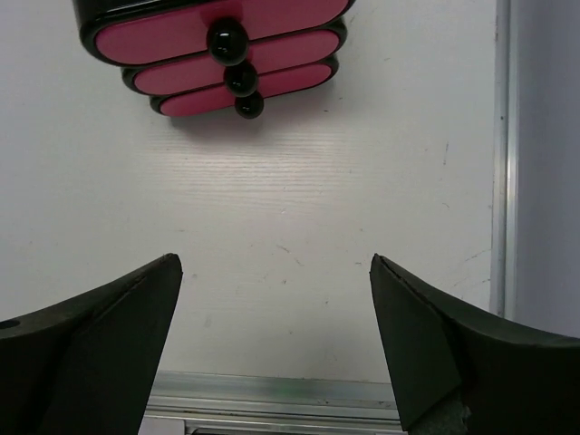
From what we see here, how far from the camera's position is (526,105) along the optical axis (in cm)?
40.3

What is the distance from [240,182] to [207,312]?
148mm

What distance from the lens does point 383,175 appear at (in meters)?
0.395

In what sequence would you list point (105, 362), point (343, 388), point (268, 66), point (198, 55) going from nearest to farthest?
point (105, 362) < point (198, 55) < point (268, 66) < point (343, 388)

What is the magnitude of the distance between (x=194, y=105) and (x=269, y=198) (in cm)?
12.6

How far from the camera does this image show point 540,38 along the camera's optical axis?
15.64 inches

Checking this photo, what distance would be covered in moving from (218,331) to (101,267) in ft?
0.489

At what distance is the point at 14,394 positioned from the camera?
0.061m

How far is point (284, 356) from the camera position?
0.388m

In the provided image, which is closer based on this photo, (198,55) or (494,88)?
(198,55)

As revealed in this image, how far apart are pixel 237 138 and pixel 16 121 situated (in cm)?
25.5

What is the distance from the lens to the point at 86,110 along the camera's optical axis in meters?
0.401

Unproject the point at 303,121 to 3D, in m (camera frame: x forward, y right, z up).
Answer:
(0.398, 0.014, 0.114)

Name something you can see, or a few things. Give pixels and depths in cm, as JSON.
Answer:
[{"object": "round black knob", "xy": [227, 41], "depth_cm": 24.2}]

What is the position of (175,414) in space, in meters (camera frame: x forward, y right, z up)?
(0.386, -0.126, -0.210)

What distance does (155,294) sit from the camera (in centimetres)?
12.1

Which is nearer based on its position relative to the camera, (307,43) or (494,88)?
(307,43)

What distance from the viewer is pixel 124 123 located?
0.400 m
